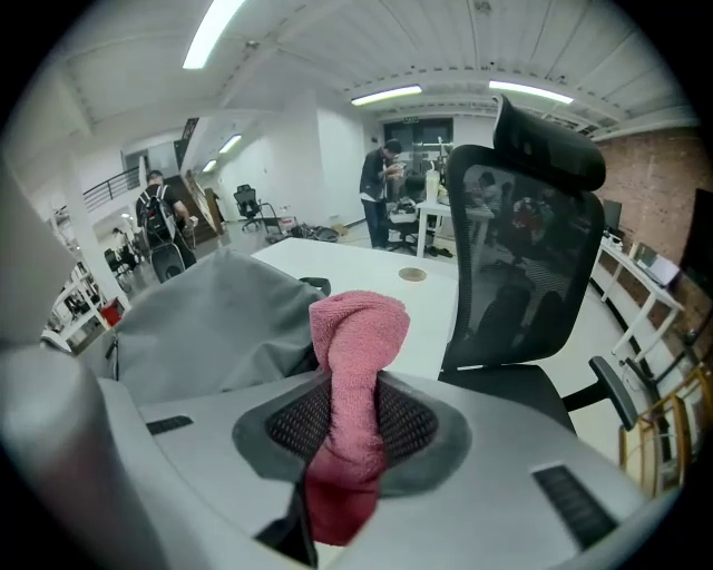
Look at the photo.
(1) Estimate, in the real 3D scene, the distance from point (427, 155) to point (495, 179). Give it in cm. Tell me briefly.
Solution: Estimated: 481.5 centimeters.
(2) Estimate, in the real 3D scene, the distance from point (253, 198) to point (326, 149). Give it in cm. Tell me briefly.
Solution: Estimated: 206.2 centimeters.
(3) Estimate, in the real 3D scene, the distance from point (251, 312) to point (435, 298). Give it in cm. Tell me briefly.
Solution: Estimated: 27.1 centimeters.
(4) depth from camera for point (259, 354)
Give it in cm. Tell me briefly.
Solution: I'd say 11.5 centimeters.
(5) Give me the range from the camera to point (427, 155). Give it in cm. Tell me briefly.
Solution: It's 343.3 centimeters away.
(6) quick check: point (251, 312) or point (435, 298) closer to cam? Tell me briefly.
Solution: Point (251, 312) is closer.
